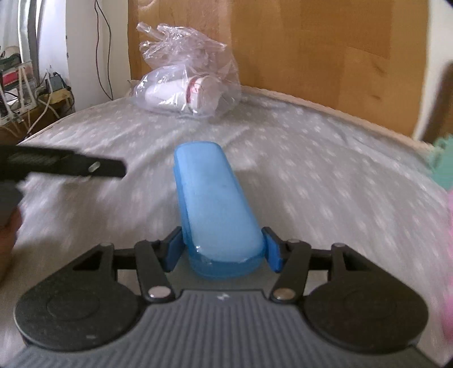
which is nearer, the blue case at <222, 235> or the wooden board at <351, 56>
the blue case

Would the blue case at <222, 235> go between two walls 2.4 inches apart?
yep

